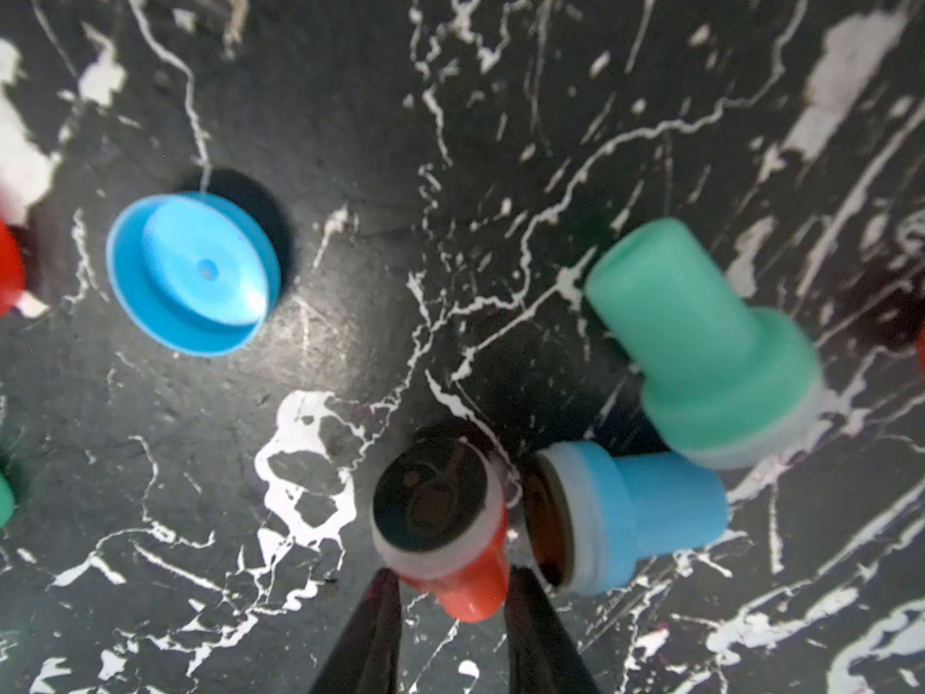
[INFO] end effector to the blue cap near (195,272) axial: 12 millimeters
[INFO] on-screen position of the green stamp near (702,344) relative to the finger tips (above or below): above
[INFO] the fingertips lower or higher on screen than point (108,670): higher
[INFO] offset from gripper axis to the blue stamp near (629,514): 31 millimeters to the right, then 26 millimeters up
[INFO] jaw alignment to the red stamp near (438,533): 4 millimeters to the left, then 25 millimeters up
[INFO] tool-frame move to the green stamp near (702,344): 37 millimeters to the right, then 57 millimeters up, then 2 millimeters back
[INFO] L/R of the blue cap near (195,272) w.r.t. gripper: left
